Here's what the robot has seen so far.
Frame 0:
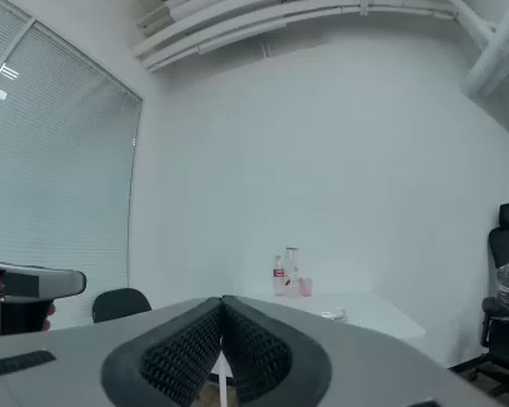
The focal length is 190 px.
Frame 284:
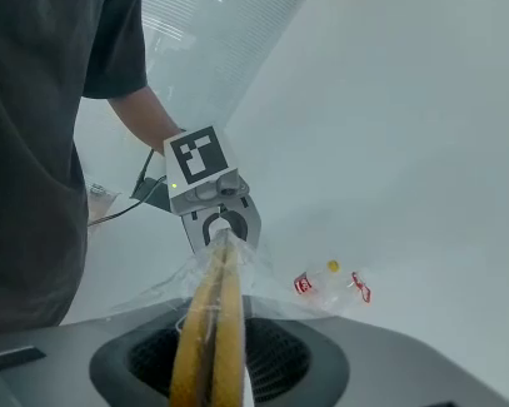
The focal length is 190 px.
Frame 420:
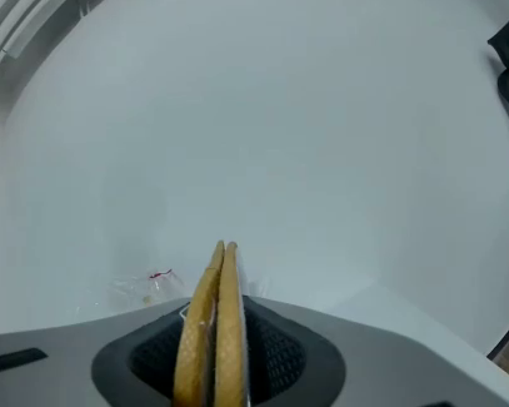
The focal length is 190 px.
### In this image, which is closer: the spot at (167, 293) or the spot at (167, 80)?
Depth-wise, of the spot at (167, 293) and the spot at (167, 80), the nearer is the spot at (167, 293).

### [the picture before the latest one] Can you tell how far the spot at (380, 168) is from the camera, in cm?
The camera's distance to the spot at (380, 168) comes out to 46 cm.

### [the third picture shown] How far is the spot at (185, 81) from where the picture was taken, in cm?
Along the camera's viewing axis, the spot at (185, 81) is 48 cm out.

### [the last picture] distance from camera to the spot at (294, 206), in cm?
The z-distance from the camera to the spot at (294, 206) is 45 cm.

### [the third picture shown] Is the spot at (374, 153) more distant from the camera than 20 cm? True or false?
true

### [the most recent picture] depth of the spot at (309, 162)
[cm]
Along the camera's viewing axis, the spot at (309, 162) is 45 cm out.

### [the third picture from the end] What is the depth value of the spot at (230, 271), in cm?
The camera is separated from the spot at (230, 271) by 123 cm.

